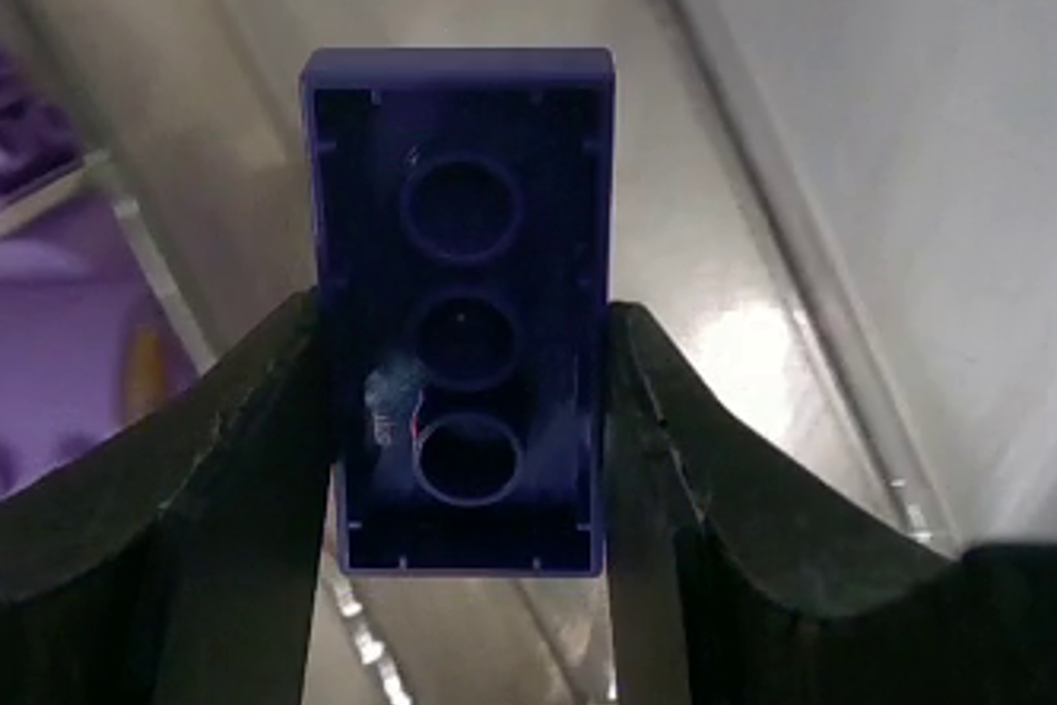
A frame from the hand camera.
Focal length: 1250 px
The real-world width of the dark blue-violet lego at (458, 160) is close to 31 mm.
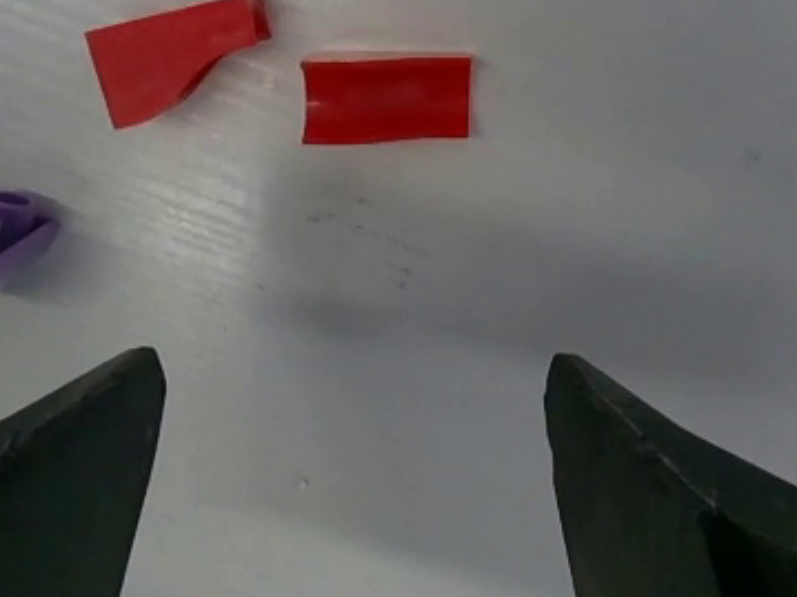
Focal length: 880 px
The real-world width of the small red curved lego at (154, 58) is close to 15 mm.
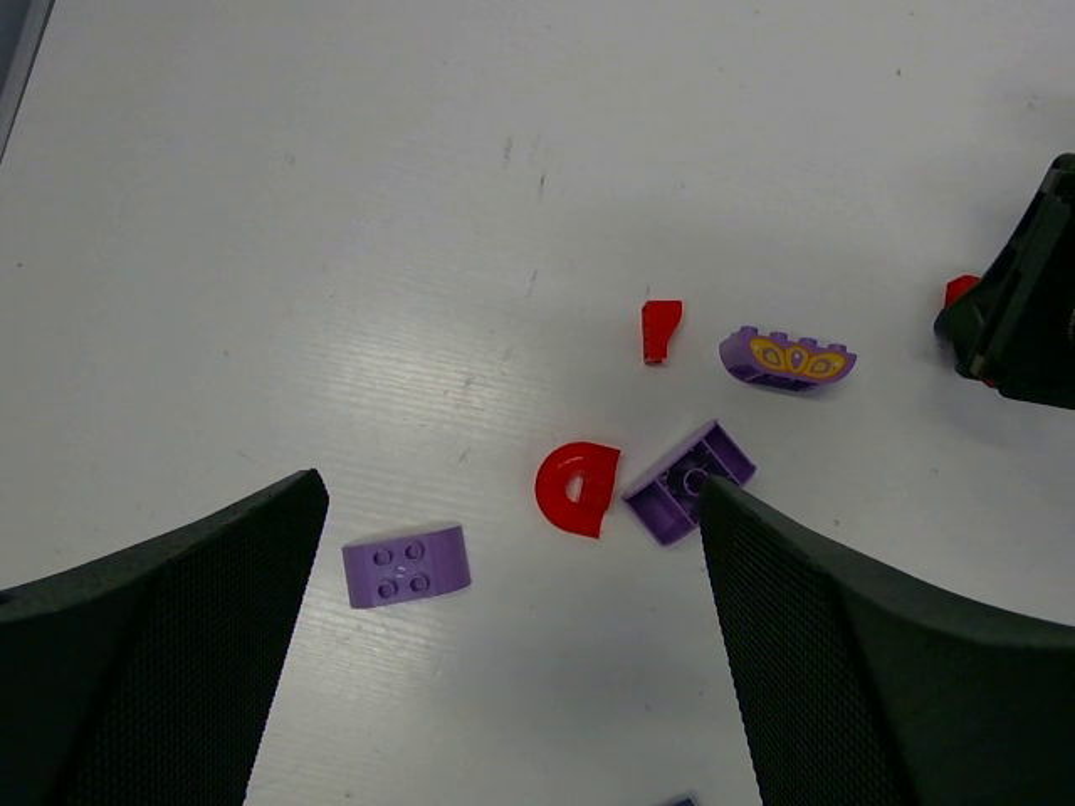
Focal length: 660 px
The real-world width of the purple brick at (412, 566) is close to 31 mm.
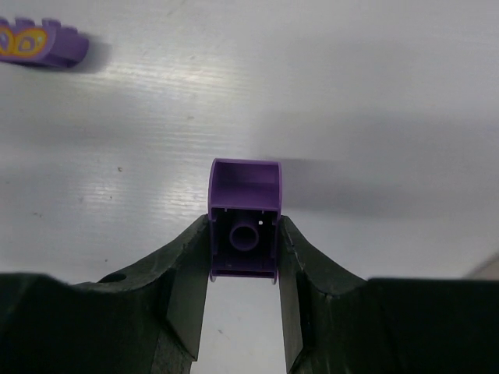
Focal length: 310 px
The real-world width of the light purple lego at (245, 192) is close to 31 mm.
